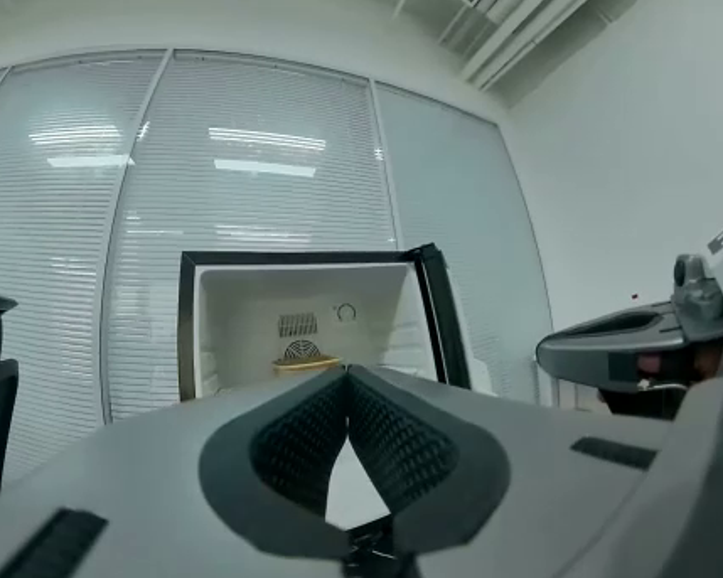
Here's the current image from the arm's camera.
Tell me the distance between the camera and the spot at (383, 442). A rough figure will do.

91mm

Quick one: the spot at (314, 326) or the spot at (348, 91), which is farther out from the camera?

the spot at (348, 91)

Which of the spot at (310, 16) and the spot at (378, 334) is the camera farther from?

the spot at (310, 16)

So how far away from us is the spot at (401, 386) in this picture? A rough figure will do.

96mm

So how far is the spot at (383, 442) from the spot at (348, 91)? A rough figure will do.

1440mm

is the spot at (491, 68) closer than 3000mm to the camera
Write 1 for yes and 0 for no.

1

what is distance between the spot at (491, 68) and the spot at (314, 326)
A rough figure will do.

2076mm

